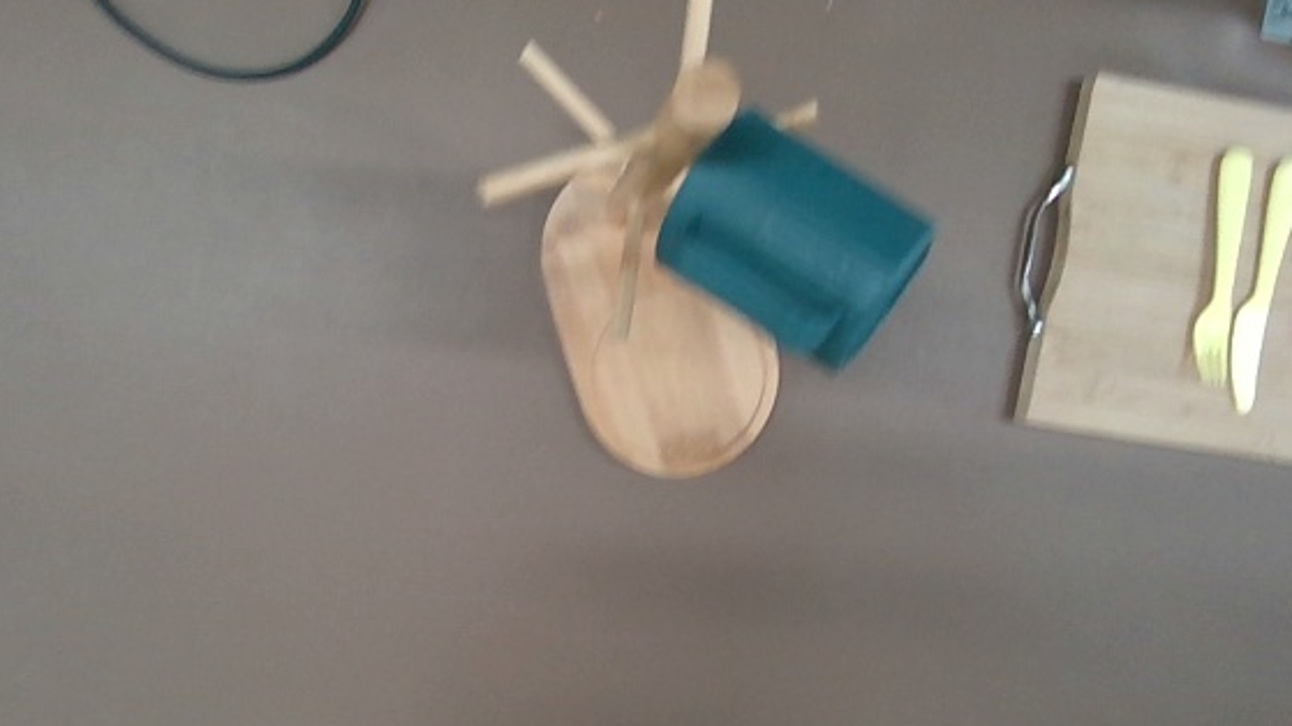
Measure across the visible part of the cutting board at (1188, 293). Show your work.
Actual size ~ 24.2 cm
Edges: (1165, 446), (1220, 96)
Apparent size = sqrt((1220 - 1165)**2 + (446 - 96)**2) = 354 px
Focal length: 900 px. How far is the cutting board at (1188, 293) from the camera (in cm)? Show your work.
Distance from the camera = focal length * actual size / apparent size = 900 * 24.2 / 354 = 61.5 cm
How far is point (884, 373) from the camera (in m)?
0.63
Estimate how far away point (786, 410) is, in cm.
63.2
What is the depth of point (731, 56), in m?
0.60
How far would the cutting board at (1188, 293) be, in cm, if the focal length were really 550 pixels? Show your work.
Distance from the camera = focal length * actual size / apparent size = 550 * 24.2 / 354 = 37.6 cm
